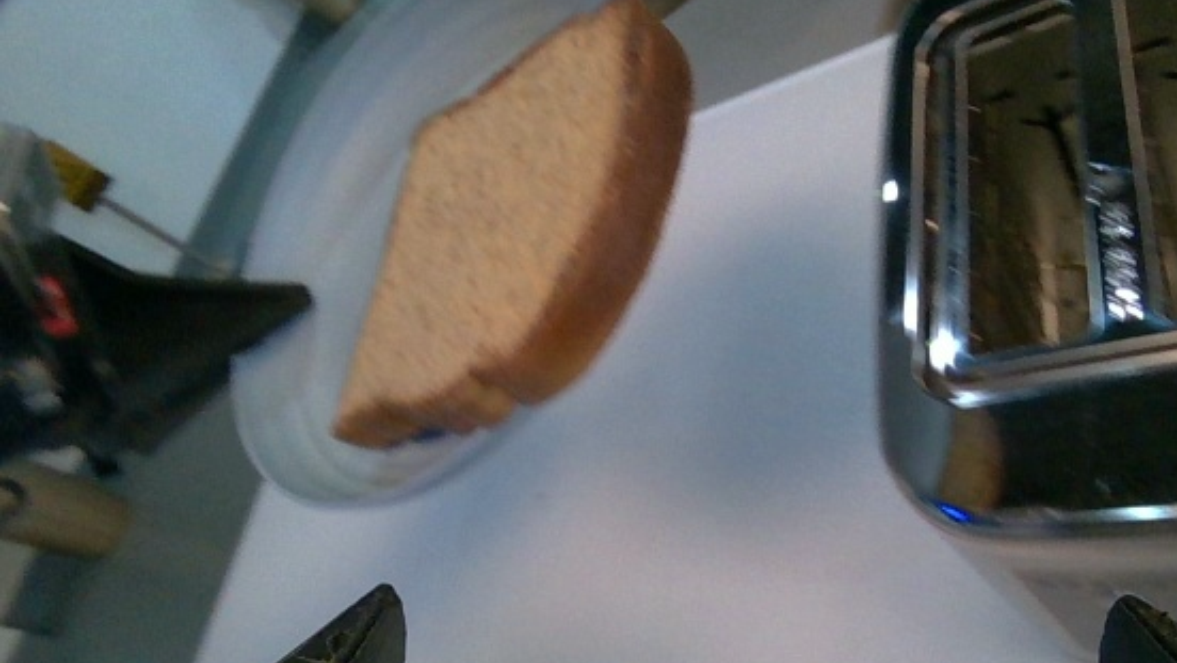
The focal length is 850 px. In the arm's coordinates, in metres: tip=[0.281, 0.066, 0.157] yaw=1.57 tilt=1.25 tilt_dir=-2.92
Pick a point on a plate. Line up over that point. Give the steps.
Plate: at (365, 124)
Going straight down, the gripper lands: below the image
Error right in the image ≈ -0.161 m
Error up in the image ≈ 0.247 m
Image right, in the arm's axes = (cos(yaw), sin(yaw)) = (cos(1.57), sin(1.57)) = (0.001, 1.000)
Image up, in the arm's axes = (-sin(yaw), cos(yaw)) = (-1.000, 0.001)
Move = error right × image right + error up × image up = -0.161 × (0.001, 1.000) + 0.247 × (-1.000, 0.001) = (-0.247, -0.161) m
Goal = tip + move = (0.281, 0.066) + (-0.247, -0.161) = (0.034, -0.095) m
Length of the move = √((-0.247)² + (-0.161)²) = 0.295 m
Lined up before the move (within 0.02 m)? 0.295 ≥ 0.02, so no
